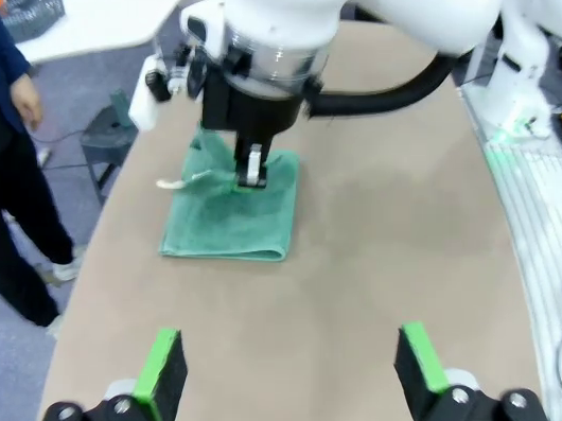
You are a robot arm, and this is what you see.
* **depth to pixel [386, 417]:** 0.350 m.
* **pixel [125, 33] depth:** 0.951 m.
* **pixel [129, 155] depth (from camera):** 0.613 m.
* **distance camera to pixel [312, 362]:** 0.394 m.
